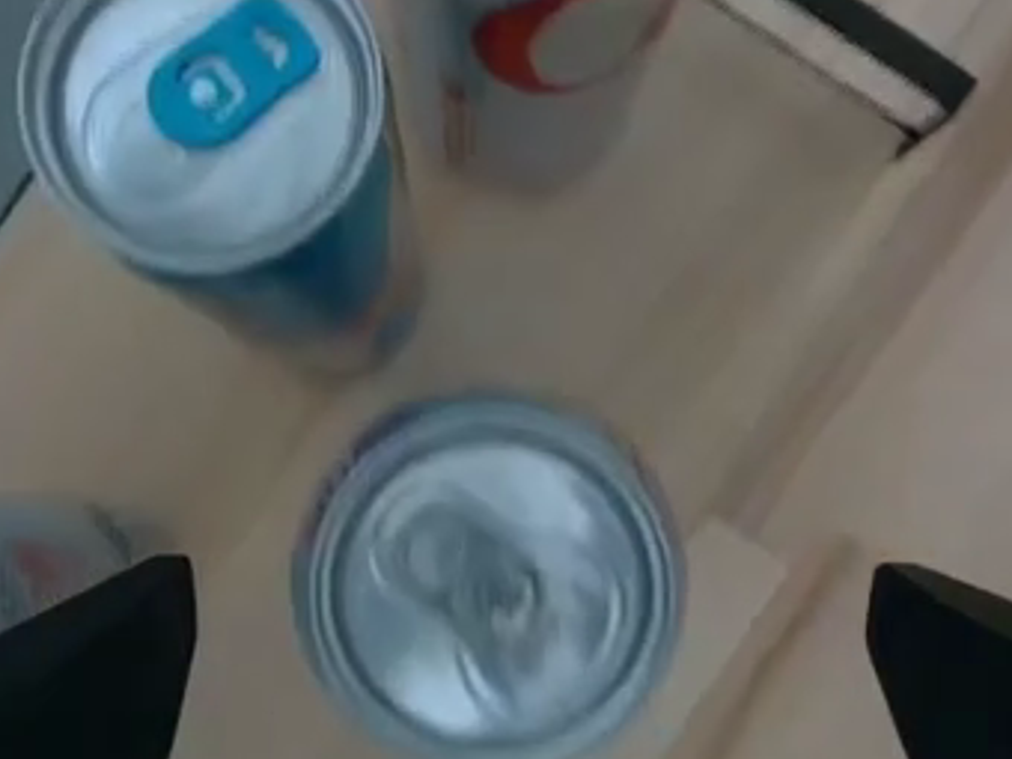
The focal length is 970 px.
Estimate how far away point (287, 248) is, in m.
0.14
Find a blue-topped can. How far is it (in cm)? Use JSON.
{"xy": [203, 93], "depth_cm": 13.5}
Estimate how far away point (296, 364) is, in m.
0.26
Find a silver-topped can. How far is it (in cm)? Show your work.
Pixel: (486, 578)
Opposite edges: (334, 474), (647, 692)
Size in pixels = √((647 − 334)² + (692 − 474)²) = 381 px
Physical size ≈ 5.7 cm
Distance = focal length × physical size ÷ size in pixels = 970 × 5.7 ÷ 381 = 14.5 cm
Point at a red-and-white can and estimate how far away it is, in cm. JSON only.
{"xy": [540, 22], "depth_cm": 16.8}
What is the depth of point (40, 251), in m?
0.26
